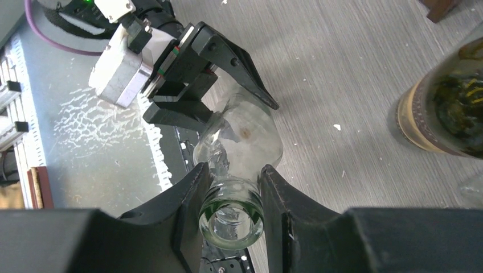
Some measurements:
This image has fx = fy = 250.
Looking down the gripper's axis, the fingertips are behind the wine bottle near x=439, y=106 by 0.03 m.
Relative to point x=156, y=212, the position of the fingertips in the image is higher.
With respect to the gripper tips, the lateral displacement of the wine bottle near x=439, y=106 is 0.12 m right.
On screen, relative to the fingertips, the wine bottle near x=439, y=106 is higher.
